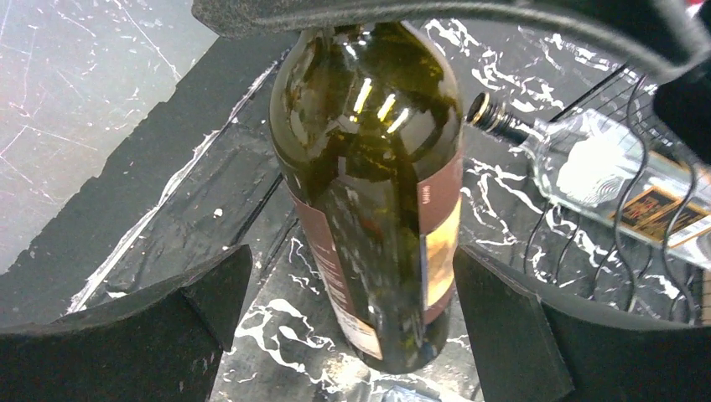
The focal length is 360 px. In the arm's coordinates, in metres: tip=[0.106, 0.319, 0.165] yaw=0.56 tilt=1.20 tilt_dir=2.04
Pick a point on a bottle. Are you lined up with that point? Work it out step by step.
Bottle: pixel (366, 113)
Spot straight below the gripper: (351, 251)
Error right in the picture ≈ -0.007 m, ignoring height (the point only appears right of the landing spot because of the viewpoint)
Error up in the picture ≈ 0.032 m
Picture right, in the arm's axes = (cos(yaw), sin(yaw)) = (cos(0.56), sin(0.56)) = (0.847, 0.531)
Picture up, in the arm's axes = (-sin(yaw), cos(yaw)) = (-0.531, 0.847)
Move = error right × picture right + error up × picture up = -0.007 × (0.847, 0.531) + 0.032 × (-0.531, 0.847) = (-0.023, 0.023) m
New position = tip + move = (0.106, 0.319) + (-0.023, 0.023) = (0.083, 0.342) m
Length of the move = √((-0.023)² + 0.023²) = 0.033 m
Lined up (within 0.02 m)? 0.033 ≥ 0.02, so no
